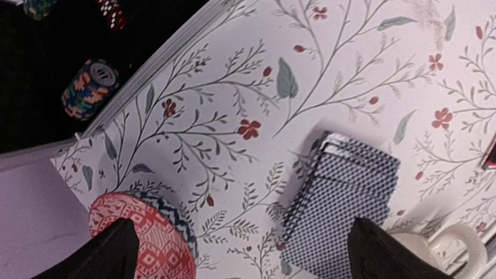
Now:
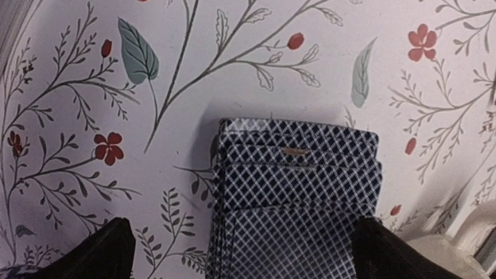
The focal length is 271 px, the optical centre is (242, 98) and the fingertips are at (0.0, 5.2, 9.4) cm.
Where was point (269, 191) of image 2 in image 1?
[339, 173]
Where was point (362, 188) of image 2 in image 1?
[385, 187]
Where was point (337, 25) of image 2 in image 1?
[397, 97]
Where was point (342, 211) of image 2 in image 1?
[371, 197]
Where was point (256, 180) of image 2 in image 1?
[334, 166]
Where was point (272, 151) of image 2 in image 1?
[346, 153]
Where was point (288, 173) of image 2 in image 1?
[351, 167]
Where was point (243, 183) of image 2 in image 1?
[328, 165]
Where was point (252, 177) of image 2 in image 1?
[333, 164]
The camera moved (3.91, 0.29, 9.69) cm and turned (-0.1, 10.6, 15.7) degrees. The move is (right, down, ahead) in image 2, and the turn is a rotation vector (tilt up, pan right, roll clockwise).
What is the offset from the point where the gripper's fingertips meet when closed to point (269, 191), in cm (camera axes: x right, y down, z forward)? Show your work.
Match in image 1: (339, 173)
Lens distortion: small
Without the rotation = (339, 173) rotated by (0.1, -10.6, -15.7) degrees = (301, 148)
Shift in y = 148 - 191 = -43 px
Pixels from centre = 148 - 98 = 50 px
Depth = (focal length × move down - pixels from centre × move ahead) / shift = (271 × 0.29 - 50 × 9.69) / (-43) = (78.59 - 484.5) / (-43) = -405.91 / (-43) = 9.4 cm
Right of the camera ≈ 1.0 cm
Down from the camera ≈ 3.4 cm
From the fingertips = (right, down, depth) - fingertips = (1.0, 3.4, 9.4) - (0.0, 5.2, 9.4) = (1.0, -1.8, 0.0) cm
Between the fingers? maybe
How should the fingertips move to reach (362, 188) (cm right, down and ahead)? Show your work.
Match in image 1: (385, 187)
Lens distortion: noticeable, but triangulation still works here
Without the rotation = (385, 187) rotated by (0.1, -10.6, -15.7) degrees = (343, 147)
Shift in y = 147 - 188 = -41 px
Pixels from centre = 147 - 98 = 49 px
Depth = (focal length × move down - pixels from centre × move ahead) / shift = (271 × 0.29 - 49 × 9.69) / (-41) = (78.59 - 474.81) / (-41) = -396.22 / (-41) = 9.7 cm
Right of the camera ≈ 4.8 cm
Down from the camera ≈ 3.6 cm
From the fingertips = (right, down, depth) - fingertips = (4.8, 3.6, 9.7) - (0.0, 5.2, 9.4) = (4.8, -1.6, 0.3) cm
Between the fingers? maybe
